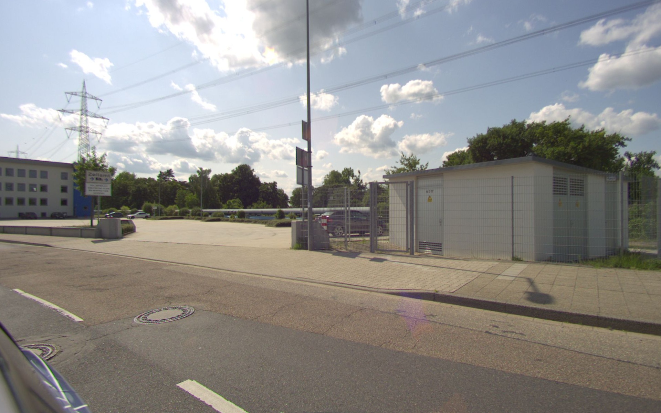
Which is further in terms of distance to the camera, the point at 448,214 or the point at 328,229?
the point at 328,229

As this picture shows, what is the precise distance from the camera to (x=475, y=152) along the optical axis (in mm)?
59120

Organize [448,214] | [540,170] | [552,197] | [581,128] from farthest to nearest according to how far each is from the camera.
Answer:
[581,128], [448,214], [540,170], [552,197]

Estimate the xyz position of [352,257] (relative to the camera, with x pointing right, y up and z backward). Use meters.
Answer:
(0.71, -1.33, -9.03)

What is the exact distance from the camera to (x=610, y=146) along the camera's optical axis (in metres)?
49.4

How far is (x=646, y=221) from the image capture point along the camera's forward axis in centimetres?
740

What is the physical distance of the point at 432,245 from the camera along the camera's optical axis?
12.0 m

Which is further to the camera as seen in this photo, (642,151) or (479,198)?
(642,151)

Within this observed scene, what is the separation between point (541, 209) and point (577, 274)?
3566mm

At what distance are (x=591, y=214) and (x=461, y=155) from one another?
219ft

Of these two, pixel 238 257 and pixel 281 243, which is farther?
pixel 281 243

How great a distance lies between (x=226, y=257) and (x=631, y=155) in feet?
336

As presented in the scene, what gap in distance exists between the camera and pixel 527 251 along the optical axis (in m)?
9.14

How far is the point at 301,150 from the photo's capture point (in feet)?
38.3

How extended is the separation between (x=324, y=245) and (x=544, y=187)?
6.74m

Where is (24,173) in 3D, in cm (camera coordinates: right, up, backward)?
(-6591, 681, -7536)

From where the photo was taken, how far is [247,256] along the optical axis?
9931mm

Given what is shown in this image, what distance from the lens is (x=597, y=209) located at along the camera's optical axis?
11085mm

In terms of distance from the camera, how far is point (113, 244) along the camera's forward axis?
1391 centimetres

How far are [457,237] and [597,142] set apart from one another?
49462mm

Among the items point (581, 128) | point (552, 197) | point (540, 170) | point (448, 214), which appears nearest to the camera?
point (552, 197)

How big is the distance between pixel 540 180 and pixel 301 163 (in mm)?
7065

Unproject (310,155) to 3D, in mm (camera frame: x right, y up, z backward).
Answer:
(-496, 1547, -11044)
